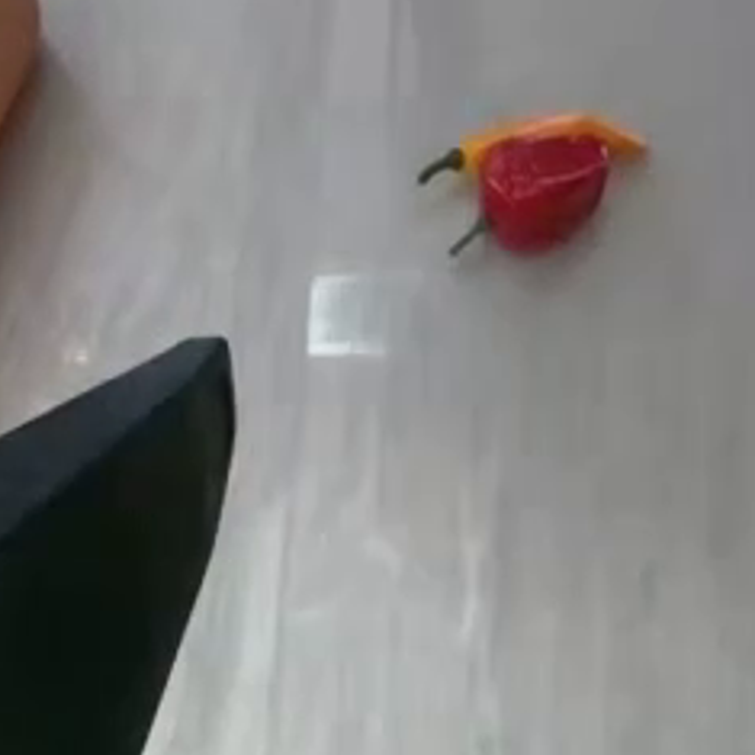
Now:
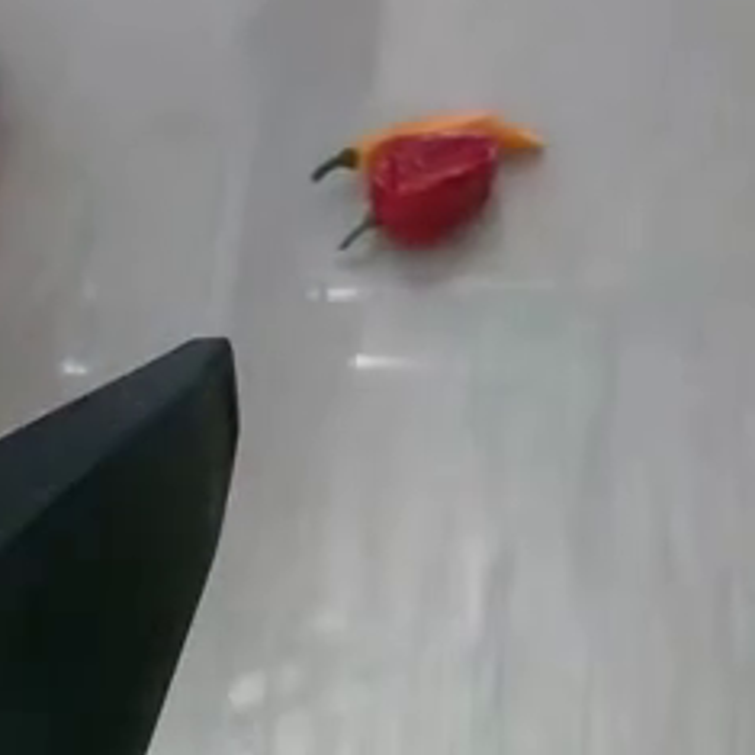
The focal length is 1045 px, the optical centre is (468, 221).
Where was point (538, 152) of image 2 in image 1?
[643, 156]
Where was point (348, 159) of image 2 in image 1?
[455, 160]
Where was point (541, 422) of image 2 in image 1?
[666, 433]
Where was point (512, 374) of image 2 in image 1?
[632, 384]
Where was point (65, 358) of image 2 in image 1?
hidden
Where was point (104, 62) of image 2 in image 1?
[188, 62]
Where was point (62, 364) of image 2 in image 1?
hidden
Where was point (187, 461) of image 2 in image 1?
on the gripper
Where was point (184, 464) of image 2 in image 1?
on the gripper
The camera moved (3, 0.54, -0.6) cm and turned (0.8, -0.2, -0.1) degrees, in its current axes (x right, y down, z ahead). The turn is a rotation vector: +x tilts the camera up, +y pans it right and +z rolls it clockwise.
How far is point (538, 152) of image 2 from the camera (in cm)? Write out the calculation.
Match in image 1: (643, 156)
Lens distortion: small
Without the rotation = (643, 156) rotated by (-0.8, 0.2, 0.1) degrees = (647, 171)
Disparity in x = 647 - 538 = 109 px
Pixels from centre = 647 - 468 = 179 px
Depth = (focal length × move right - pixels from centre × move ahead) / disparity = (1045 × 3 - 179 × (-0.6)) / 109 = (3135 - (-107.4)) / 109 = 3242.4 / 109 = 29.7 cm
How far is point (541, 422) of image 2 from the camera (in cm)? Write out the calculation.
Match in image 1: (666, 433)
Lens distortion: small
Without the rotation = (666, 433) rotated by (-0.8, 0.2, 0.1) degrees = (670, 449)
Disparity in x = 670 - 541 = 129 px
Pixels from centre = 670 - 468 = 202 px
Depth = (focal length × move right - pixels from centre × move ahead) / disparity = (1045 × 3 - 202 × (-0.6)) / 129 = (3135 - (-121.2)) / 129 = 3256.2 / 129 = 25.2 cm
